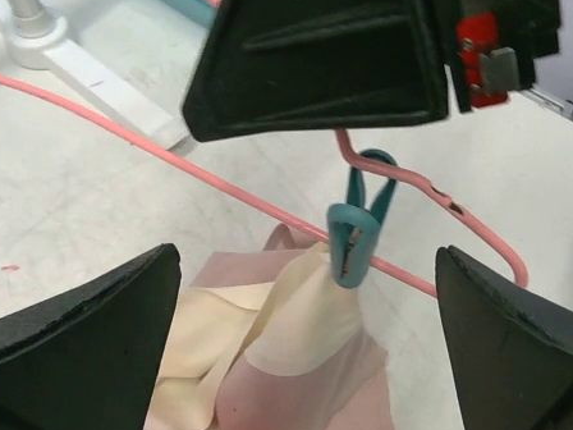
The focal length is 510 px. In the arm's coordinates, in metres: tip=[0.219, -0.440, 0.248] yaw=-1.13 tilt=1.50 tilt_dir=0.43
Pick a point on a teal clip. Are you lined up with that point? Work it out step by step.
Teal clip: at (356, 227)
Where the gripper would land if lowered vertically: (272, 407)
Gap right in the image: about 0.016 m
Gap up in the image: about 0.017 m
Image right, in the arm's axes = (cos(yaw), sin(yaw)) = (cos(-1.13), sin(-1.13)) = (0.427, -0.904)
Image up, in the arm's axes = (-sin(yaw), cos(yaw)) = (0.904, 0.427)
Move = gap right * image right + gap up * image up = 0.016 * (0.427, -0.904) + 0.017 * (0.904, 0.427) = (0.022, -0.007) m
Goal = tip + move = (0.219, -0.440) + (0.022, -0.007) = (0.241, -0.447) m
Length of the move = sqrt(0.022^2 + (-0.007)^2) = 0.023 m
Lined up (within 0.02 m)? 0.023 >= 0.02, so no
